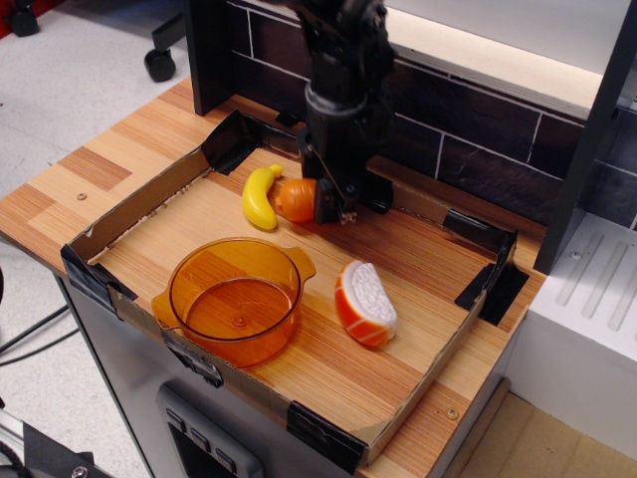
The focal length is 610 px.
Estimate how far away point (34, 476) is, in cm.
25.5
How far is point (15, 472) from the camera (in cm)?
25.7
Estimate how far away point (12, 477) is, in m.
0.255
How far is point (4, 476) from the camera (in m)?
0.256
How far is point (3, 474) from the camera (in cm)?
25.6
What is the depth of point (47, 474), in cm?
25.6
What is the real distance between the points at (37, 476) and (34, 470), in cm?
0.3
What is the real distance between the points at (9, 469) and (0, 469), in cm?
0.4
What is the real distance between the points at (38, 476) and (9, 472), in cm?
1.3
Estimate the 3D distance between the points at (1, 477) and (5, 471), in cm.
0.3
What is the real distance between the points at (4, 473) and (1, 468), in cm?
0.3
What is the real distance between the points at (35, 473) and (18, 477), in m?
0.007
